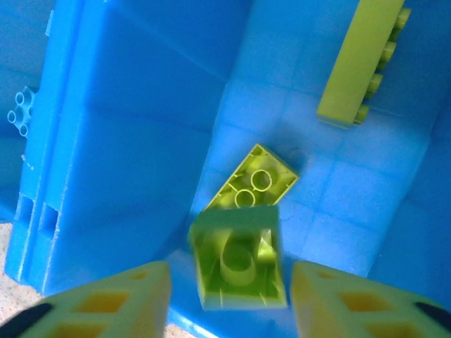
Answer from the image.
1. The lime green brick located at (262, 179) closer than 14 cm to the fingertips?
Yes.
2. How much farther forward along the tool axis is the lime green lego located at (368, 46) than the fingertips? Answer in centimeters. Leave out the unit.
7.8
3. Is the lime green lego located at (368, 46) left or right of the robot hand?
right
